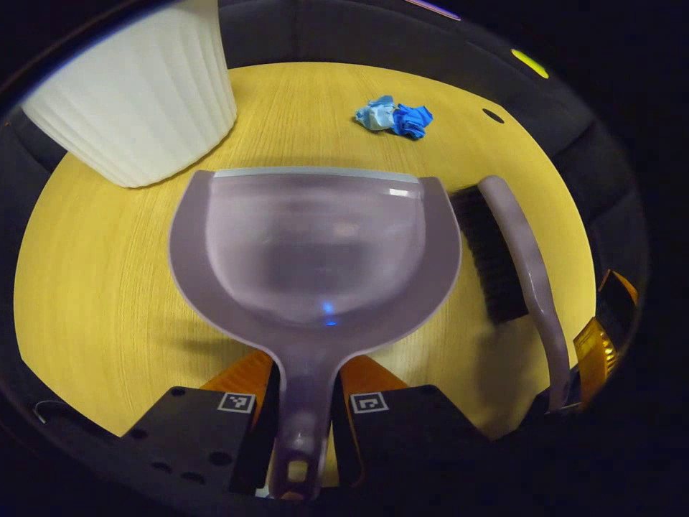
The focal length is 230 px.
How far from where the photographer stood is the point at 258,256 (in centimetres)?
16.2

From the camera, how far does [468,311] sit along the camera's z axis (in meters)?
0.200

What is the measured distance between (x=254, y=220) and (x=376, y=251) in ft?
0.323

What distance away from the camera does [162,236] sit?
0.554 ft

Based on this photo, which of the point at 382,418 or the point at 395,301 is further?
the point at 395,301

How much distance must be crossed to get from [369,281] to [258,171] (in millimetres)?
129

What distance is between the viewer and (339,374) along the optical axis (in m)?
0.100

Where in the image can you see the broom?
(514, 259)

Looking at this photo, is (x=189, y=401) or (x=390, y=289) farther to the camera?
(x=390, y=289)

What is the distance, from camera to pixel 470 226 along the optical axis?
0.735 ft

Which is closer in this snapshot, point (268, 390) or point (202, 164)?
point (268, 390)

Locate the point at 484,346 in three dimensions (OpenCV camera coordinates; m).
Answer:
(0.153, 0.101, 0.194)

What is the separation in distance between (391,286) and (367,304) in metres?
0.024

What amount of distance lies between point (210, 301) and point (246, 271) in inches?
1.58

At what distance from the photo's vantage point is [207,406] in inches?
2.19

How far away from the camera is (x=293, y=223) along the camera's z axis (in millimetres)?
172

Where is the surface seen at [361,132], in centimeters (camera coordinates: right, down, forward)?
(2.7, -17.1, 23.9)

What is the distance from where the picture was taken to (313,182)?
17.0 cm

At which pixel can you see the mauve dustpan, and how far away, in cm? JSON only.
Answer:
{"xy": [313, 243], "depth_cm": 17.3}
